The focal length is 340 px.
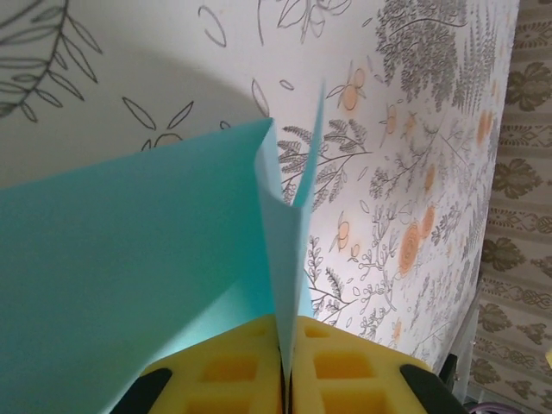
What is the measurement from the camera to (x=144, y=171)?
78 millimetres

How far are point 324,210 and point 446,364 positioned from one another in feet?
1.441

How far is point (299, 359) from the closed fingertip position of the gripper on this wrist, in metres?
0.029

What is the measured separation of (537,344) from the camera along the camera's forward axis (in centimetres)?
60.2

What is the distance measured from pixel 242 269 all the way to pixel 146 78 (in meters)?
0.060

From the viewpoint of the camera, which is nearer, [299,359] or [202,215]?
[299,359]

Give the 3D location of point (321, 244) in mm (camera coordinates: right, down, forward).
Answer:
(18, 16, 146)

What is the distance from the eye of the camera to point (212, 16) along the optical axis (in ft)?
0.278

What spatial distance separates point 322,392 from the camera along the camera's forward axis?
0.056m

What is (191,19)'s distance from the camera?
8.0cm

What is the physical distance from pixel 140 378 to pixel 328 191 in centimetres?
10.2

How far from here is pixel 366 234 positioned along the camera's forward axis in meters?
0.180

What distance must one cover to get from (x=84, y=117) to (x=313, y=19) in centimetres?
8.5

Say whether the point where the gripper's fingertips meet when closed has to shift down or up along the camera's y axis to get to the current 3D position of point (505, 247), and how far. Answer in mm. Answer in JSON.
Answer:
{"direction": "down", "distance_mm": 35}

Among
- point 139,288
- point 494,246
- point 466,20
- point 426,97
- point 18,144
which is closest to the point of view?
point 18,144

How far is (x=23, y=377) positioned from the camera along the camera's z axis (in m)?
0.066

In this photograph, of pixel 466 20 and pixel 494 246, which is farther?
pixel 494 246

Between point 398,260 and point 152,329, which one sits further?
point 398,260

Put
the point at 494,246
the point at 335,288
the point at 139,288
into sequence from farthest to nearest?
1. the point at 494,246
2. the point at 335,288
3. the point at 139,288

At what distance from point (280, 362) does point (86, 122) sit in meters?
0.061

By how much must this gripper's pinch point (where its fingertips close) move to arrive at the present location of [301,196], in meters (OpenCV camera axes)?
(0.007, -0.039, 0.033)

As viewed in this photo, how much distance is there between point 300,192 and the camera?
12.6 centimetres

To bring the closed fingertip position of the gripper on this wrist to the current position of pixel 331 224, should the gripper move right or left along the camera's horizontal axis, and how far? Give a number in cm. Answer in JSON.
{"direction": "right", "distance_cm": 2.2}

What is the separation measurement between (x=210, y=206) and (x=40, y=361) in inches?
1.97

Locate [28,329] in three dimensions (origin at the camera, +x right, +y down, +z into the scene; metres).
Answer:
(-0.049, 0.024, 0.065)

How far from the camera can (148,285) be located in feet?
0.273

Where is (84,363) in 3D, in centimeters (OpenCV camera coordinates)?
(-4.4, 3.5, 7.5)
